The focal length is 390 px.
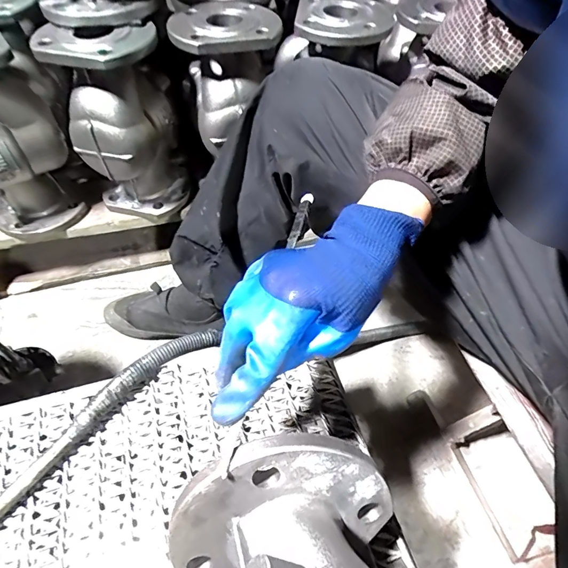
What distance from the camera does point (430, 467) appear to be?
1.869 feet

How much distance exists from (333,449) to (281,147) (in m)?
0.30

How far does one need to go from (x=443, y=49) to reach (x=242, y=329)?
255 millimetres

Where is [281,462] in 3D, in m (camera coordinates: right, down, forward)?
(-0.002, 0.115, 0.254)

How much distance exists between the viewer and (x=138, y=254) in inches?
32.23

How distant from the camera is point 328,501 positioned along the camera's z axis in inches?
10.73

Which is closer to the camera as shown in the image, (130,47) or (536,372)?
(536,372)

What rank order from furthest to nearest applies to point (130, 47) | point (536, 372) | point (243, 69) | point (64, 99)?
point (64, 99)
point (243, 69)
point (130, 47)
point (536, 372)

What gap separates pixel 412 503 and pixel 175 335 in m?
0.45

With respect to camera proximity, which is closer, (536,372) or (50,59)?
(536,372)

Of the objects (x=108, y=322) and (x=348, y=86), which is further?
(x=108, y=322)

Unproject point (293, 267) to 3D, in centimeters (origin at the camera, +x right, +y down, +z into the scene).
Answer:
(0.7, -1.2, 28.2)

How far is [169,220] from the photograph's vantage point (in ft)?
2.45

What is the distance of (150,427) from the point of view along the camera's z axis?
40.9cm

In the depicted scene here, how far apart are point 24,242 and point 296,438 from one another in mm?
654

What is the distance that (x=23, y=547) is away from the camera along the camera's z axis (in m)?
0.34

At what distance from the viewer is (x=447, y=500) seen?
0.55 meters

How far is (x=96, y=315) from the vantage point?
2.451 feet

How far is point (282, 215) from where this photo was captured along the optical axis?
48.3 cm

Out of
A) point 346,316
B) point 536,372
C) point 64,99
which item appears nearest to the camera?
point 346,316

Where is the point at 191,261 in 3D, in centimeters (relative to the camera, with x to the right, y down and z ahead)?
(-13.7, -3.4, 58.3)

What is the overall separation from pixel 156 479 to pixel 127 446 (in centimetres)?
4.7

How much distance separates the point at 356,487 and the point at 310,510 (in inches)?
1.43
